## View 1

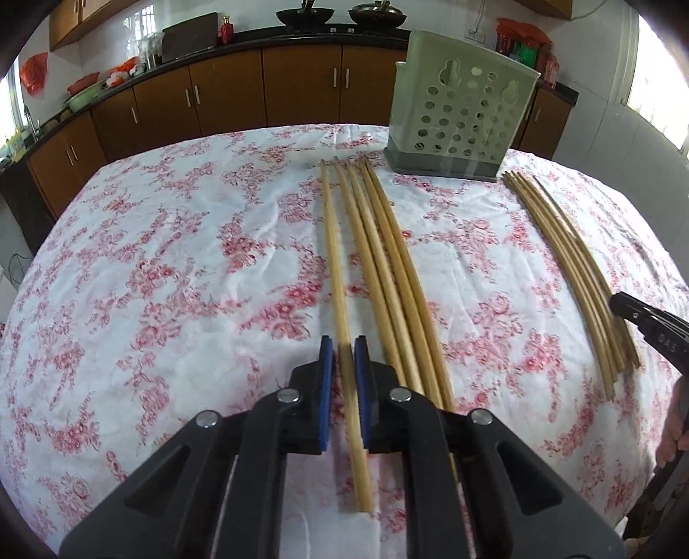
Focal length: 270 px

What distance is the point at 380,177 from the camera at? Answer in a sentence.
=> Measured from the camera, the point at 380,177 is 234 mm away.
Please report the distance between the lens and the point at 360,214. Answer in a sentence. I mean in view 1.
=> The z-distance from the camera to the point at 360,214 is 193 mm.
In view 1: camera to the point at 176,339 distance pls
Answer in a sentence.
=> In camera coordinates, the point at 176,339 has a depth of 126 mm.
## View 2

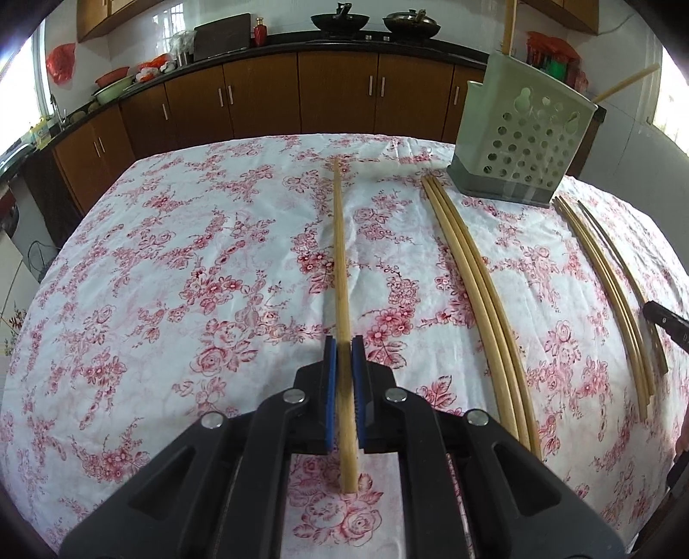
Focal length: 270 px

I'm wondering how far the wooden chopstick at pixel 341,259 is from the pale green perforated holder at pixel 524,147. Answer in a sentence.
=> The wooden chopstick at pixel 341,259 lies at a distance from the pale green perforated holder at pixel 524,147 of about 201 mm.
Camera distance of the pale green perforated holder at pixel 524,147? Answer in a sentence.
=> The scene depth at the pale green perforated holder at pixel 524,147 is 178 mm.
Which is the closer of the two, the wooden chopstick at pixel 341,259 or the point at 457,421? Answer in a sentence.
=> Measured from the camera, the closer of the wooden chopstick at pixel 341,259 and the point at 457,421 is the point at 457,421.
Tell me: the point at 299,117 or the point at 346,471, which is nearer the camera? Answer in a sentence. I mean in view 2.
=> Between the point at 299,117 and the point at 346,471, the one more in the foreground is the point at 346,471.
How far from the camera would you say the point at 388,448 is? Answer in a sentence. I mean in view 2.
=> The scene depth at the point at 388,448 is 65 mm.
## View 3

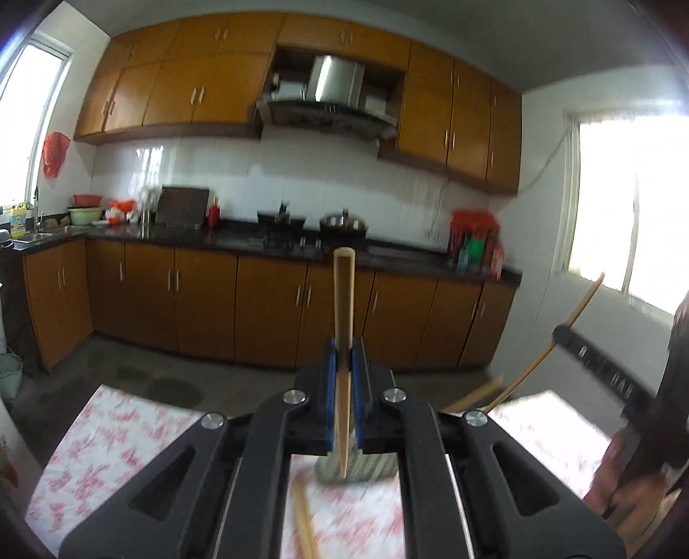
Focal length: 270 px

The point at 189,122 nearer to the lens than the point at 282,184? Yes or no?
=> Yes
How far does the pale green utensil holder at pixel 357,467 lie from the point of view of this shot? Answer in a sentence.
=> The camera's distance to the pale green utensil holder at pixel 357,467 comes out to 307 mm.
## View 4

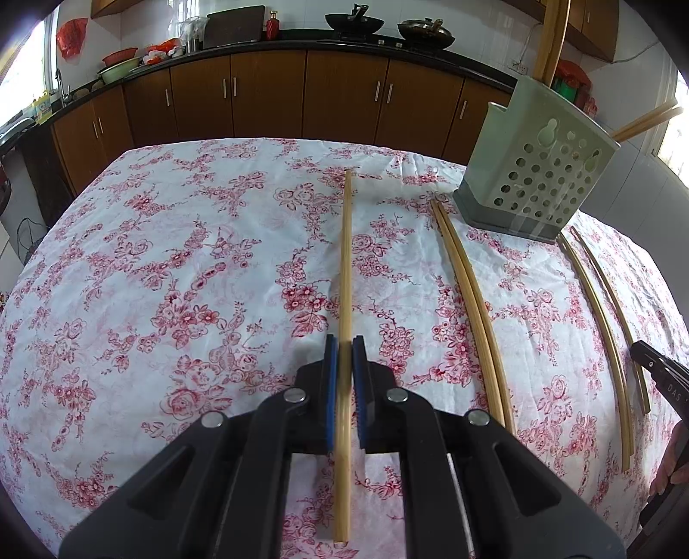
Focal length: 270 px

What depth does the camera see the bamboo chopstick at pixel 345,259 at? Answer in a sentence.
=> From the viewpoint of this photo, the bamboo chopstick at pixel 345,259 is 165 mm away.
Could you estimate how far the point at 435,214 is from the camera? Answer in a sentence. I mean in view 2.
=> As far as I can tell, the point at 435,214 is 204 mm from the camera.
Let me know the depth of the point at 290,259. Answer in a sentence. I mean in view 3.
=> The point at 290,259 sits 1373 mm from the camera.
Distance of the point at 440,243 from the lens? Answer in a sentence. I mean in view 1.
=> The estimated depth of the point at 440,243 from the camera is 182 mm.
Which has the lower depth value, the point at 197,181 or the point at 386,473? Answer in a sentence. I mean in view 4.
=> Of the point at 197,181 and the point at 386,473, the camera is closer to the point at 386,473.
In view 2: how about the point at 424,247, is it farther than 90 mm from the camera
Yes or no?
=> Yes
